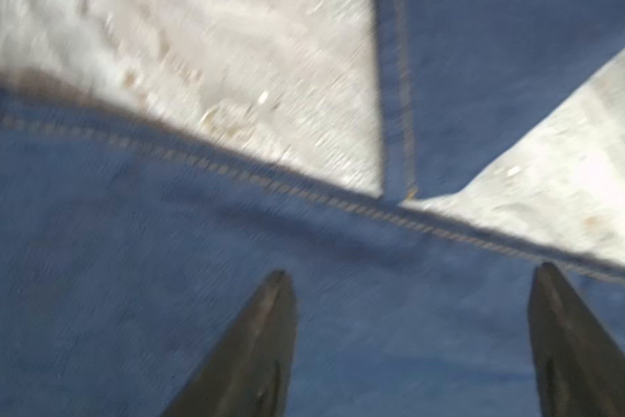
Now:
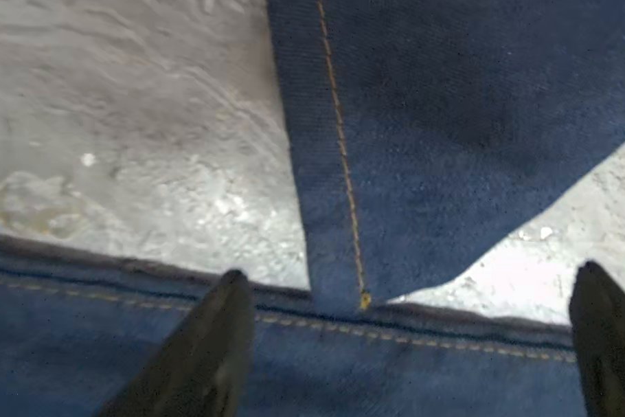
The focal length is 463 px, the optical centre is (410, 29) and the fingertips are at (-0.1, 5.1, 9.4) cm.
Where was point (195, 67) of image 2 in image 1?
[328, 50]
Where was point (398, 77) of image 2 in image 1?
[438, 62]
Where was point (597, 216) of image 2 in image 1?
[543, 164]
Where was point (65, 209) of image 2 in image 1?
[245, 125]
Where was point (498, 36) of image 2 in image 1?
[490, 44]
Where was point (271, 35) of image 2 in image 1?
[374, 35]
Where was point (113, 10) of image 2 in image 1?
[290, 17]
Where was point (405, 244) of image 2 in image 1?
[436, 161]
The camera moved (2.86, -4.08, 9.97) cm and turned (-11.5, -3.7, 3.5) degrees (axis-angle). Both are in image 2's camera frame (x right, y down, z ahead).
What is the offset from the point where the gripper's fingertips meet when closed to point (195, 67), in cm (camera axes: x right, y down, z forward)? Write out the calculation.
Match in image 1: (328, 50)
Lens distortion: small
Without the rotation = (328, 50) rotated by (11.5, 3.7, -3.5) degrees = (357, -39)
Disparity in x = 357 − 195 = 162 px
Pixels from centre = 357 − 410 = -53 px
Depth = (focal length × move right − pixels from centre × move ahead) ÷ disparity = (463 × 2.86 − (-53) × 9.97) ÷ 162 = (1324.18 − (-528.41)) ÷ 162 = 1852.59 ÷ 162 = 11.4 cm
Right of the camera = (x − centre x) × depth ÷ focal length = (195 − 410) × 11.4 ÷ 463 = -5.3 cm
Down from the camera = (y − centre y) × depth ÷ focal length = (67 − 29) × 11.4 ÷ 463 = 0.9 cm
From the fingertips = (right, down, depth) − fingertips = (-5.3, 0.9, 11.4) − (-0.1, 5.1, 9.4) = (-5.2, -4.2, 2.0) cm
Would closing now pinch that exact spot? no
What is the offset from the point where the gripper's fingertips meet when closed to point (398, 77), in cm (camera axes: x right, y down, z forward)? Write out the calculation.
Match in image 1: (438, 62)
Lens distortion: small
Without the rotation = (438, 62) rotated by (11.5, 3.7, -3.5) degrees = (468, -34)
Disparity in y = -34 − 77 = -111 px
Pixels from centre = -34 − 29 = -63 px
Depth = (focal length × move down − pixels from centre × move ahead) ÷ disparity = (463 × (-4.08) − (-63) × 9.97) ÷ (-111) = (-1889.04 − (-628.11)) ÷ (-111) = -1260.93 ÷ (-111) = 11.4 cm
Right of the camera = (x − centre x) × depth ÷ focal length = (398 − 410) × 11.4 ÷ 463 = -0.3 cm
Down from the camera = (y − centre y) × depth ÷ focal length = (77 − 29) × 11.4 ÷ 463 = 1.2 cm
From the fingertips = (right, down, depth) − fingertips = (-0.3, 1.2, 11.4) − (-0.1, 5.1, 9.4) = (-0.2, -3.9, 2.0) cm
Would closing now pinch that exact spot? no
